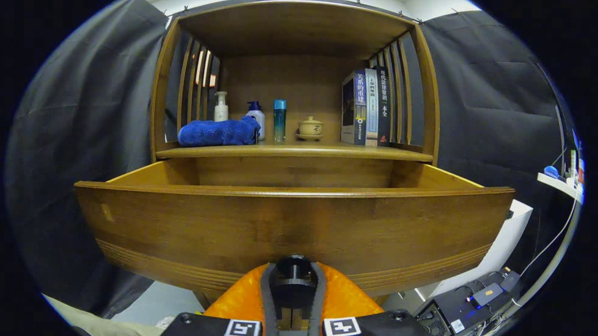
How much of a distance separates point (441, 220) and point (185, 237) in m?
0.220

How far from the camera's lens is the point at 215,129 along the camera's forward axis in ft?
1.259

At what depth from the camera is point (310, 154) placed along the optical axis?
1.086 feet

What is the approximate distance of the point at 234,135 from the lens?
1.304 feet

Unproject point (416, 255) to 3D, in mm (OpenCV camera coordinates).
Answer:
(111, 88, 144)

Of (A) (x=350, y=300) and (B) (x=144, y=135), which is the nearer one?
(A) (x=350, y=300)

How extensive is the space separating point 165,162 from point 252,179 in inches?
8.26

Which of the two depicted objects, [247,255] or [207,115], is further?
[207,115]

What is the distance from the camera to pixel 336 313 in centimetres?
6.8

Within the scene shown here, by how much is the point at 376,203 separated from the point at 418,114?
3.725ft

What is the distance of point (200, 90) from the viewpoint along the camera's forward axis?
486 millimetres

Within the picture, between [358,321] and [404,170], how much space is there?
1.383 ft

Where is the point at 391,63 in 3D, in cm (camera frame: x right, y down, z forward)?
(26.5, -35.4, 45.4)

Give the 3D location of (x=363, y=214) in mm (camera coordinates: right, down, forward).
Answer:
(46, 37, 133)

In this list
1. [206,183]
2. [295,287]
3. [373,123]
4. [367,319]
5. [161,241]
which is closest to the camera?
[367,319]

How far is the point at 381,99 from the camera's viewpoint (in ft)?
1.640

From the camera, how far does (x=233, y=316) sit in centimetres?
6.3

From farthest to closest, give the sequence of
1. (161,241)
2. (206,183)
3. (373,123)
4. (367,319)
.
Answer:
(373,123), (206,183), (161,241), (367,319)

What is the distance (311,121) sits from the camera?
60.6 cm

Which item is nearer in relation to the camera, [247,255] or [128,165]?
[247,255]

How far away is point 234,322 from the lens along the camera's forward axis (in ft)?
0.175

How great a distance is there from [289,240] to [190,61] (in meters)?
0.539

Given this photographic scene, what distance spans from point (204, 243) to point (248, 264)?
0.041 m
